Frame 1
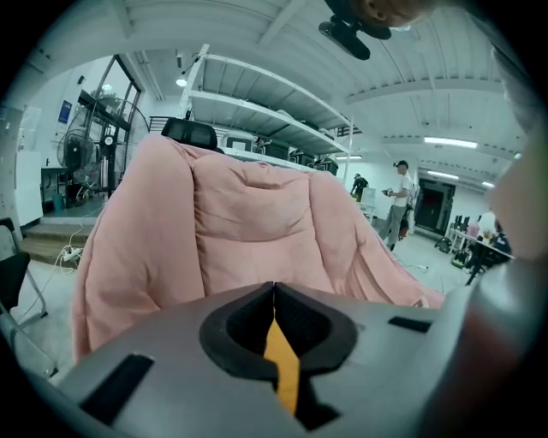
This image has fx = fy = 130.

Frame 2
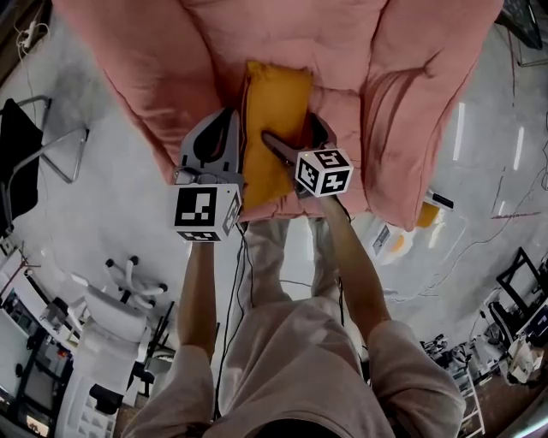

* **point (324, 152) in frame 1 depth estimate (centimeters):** 184.8
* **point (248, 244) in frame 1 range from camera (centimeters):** 32.5
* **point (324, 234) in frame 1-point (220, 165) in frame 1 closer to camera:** point (220, 165) in frame 1
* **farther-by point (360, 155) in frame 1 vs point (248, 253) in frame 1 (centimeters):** 424.3
